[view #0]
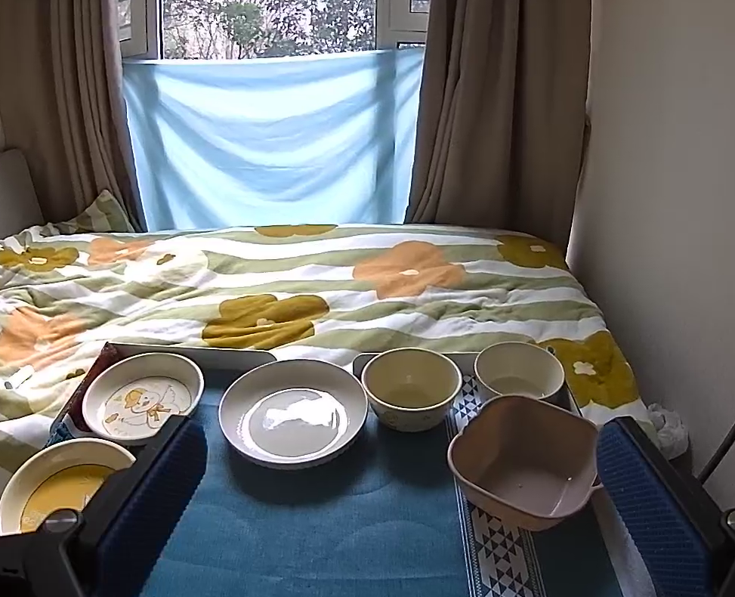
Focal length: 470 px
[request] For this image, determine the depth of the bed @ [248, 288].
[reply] I'd say 118.5 cm.
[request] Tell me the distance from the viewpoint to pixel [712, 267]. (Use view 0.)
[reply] Maybe 73.9 cm.
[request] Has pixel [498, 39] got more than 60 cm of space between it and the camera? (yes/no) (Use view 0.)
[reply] Yes.
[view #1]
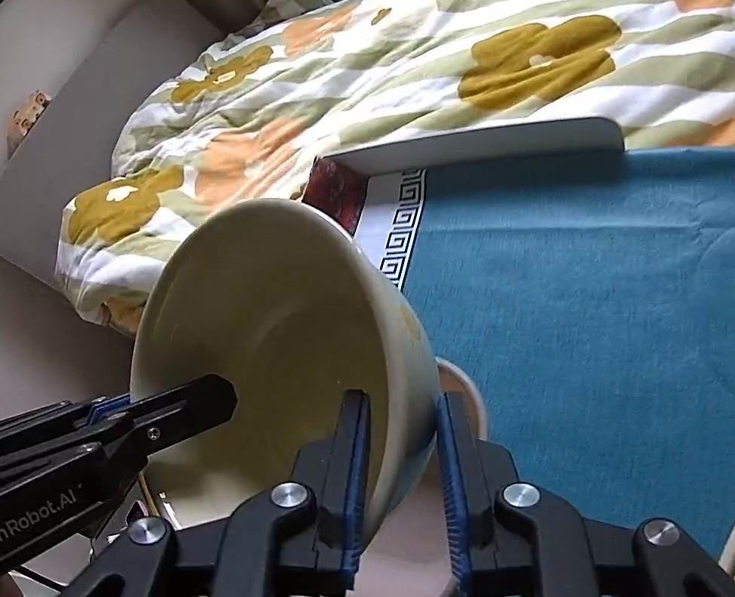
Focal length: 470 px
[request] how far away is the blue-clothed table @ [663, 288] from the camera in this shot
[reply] About 24.5 cm.
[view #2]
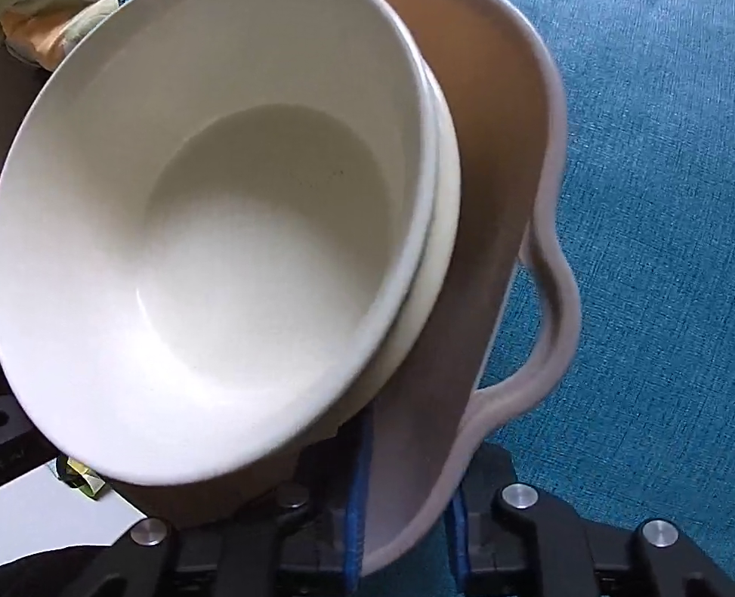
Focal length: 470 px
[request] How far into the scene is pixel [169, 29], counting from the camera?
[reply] Close to 9.9 cm.
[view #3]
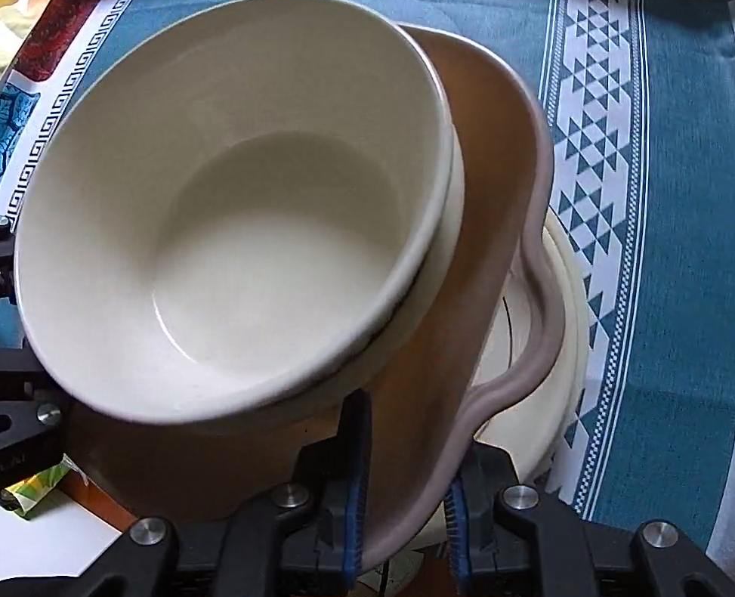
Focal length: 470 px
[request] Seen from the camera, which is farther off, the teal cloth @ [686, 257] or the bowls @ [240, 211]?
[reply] My answer is the teal cloth.
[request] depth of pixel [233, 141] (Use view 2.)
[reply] Somewhere near 13.0 cm.
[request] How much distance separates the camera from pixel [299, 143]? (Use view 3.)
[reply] Roughly 13.3 cm from the viewpoint.
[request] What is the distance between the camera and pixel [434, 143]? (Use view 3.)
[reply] 8.4 cm or so.
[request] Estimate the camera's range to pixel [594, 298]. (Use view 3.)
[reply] Roughly 21.2 cm from the viewpoint.
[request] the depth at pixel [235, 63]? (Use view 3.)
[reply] The depth is 11.9 cm.
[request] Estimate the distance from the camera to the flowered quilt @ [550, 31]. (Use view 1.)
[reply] About 64.8 cm.
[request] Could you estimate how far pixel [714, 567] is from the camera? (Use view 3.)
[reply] It's roughly 5.1 cm from the lens.
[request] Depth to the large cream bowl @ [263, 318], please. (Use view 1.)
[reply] 17.1 cm from the camera.
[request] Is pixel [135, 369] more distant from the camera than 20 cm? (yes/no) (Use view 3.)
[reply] No.
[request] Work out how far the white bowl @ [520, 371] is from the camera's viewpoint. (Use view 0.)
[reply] Roughly 57.7 cm from the viewpoint.
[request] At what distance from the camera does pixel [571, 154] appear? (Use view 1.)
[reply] About 31.9 cm.
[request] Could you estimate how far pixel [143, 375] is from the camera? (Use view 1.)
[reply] Depth: 15.8 cm.
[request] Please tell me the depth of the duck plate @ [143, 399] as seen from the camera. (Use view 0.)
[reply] 56.6 cm from the camera.
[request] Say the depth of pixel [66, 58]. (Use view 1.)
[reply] 106.5 cm or so.
